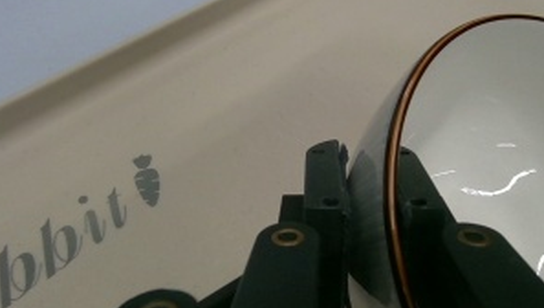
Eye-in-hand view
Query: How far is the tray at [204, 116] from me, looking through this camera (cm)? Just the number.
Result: 16.2
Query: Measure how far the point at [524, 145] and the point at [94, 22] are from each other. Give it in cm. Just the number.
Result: 17.8
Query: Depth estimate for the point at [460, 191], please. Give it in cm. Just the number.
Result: 14.0
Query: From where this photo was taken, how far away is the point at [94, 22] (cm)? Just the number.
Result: 17.9
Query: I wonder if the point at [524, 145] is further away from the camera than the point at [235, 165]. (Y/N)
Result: N
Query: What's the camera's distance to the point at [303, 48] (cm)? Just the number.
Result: 18.2
